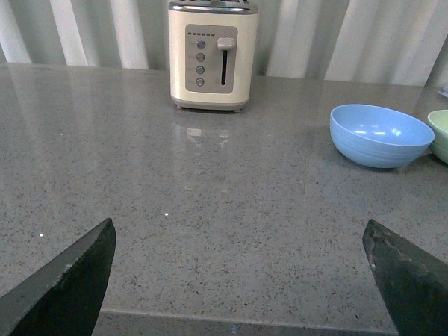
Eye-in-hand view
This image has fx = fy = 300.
How far to the left or right of where the gripper is pointing is the green bowl at 440,133, in meters? A rough figure will do.
0.32 to the right
how much further does the gripper need to advance to be level with the green bowl at 440,133
In meters, please. A rough figure will do. Leave out the unit.
0.30
